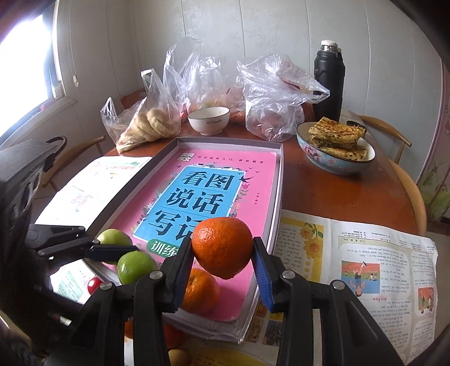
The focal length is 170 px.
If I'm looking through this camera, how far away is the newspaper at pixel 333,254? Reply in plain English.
6.7 in from the camera.

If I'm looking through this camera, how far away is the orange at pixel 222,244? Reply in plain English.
4.0 in from the camera.

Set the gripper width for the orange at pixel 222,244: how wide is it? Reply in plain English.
1.5 in or so.

